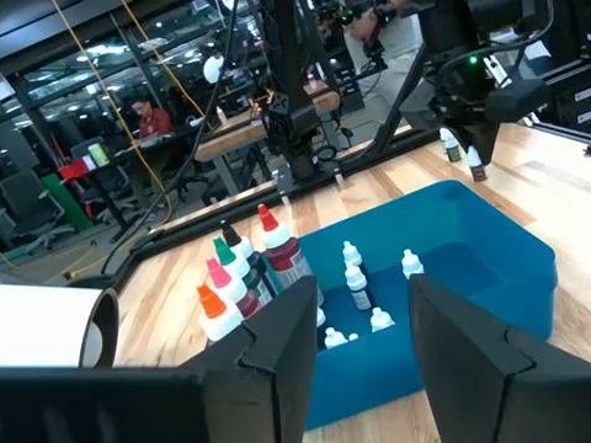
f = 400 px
<question>For this photo, is the spot at [574, 278] or the spot at [27, 83] closer to the camera? Answer in JSON.</question>
<answer>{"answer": "spot at [574, 278]"}</answer>
<question>What's the depth of the spot at [51, 115] in this frame, in m? A rough figure will do. Answer in JSON.</question>
<answer>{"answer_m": 3.6}</answer>
<question>What depth would a depth sensor at the camera report for the spot at [117, 90], in m? A rough figure will do. Answer in JSON.</question>
<answer>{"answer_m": 3.5}</answer>
<question>I'd like the distance from the camera to the spot at [89, 245]. [m] A rough figure will do. Answer in JSON.</question>
<answer>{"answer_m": 3.5}</answer>
